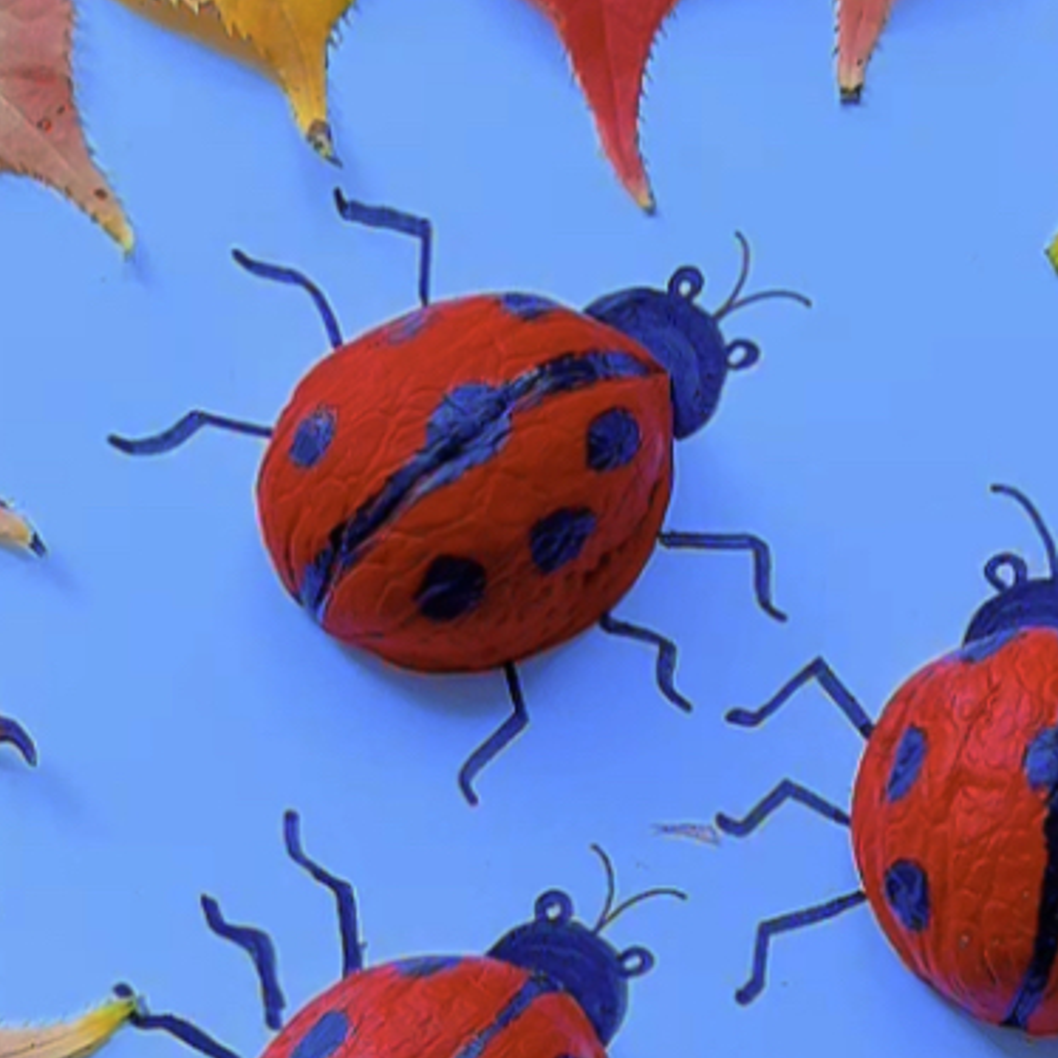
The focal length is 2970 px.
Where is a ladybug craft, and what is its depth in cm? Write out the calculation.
Pixel: (485, 468)
Edge pixels: (264, 530), (804, 304)
Size in the image = sqrt((804 - 264)**2 + (530 - 304)**2) = 585 px
Actual size ~ 5.3 cm
Distance from the camera = focal length * actual size / size in the image = 2970 * 5.3 / 585 = 26.9 cm
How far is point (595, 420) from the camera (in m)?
0.268
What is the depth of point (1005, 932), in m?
0.264
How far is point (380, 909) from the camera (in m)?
0.283
